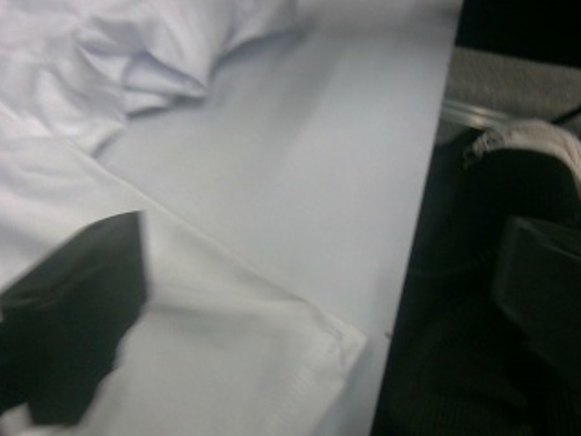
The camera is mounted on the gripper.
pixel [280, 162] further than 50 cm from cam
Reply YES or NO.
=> NO
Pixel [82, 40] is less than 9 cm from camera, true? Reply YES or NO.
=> NO
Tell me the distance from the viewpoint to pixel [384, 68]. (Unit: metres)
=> 0.263 m
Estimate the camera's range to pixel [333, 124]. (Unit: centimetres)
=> 22.6 cm
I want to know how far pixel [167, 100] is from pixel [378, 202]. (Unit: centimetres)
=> 13.3 cm
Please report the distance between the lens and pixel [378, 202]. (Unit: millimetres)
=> 192 mm
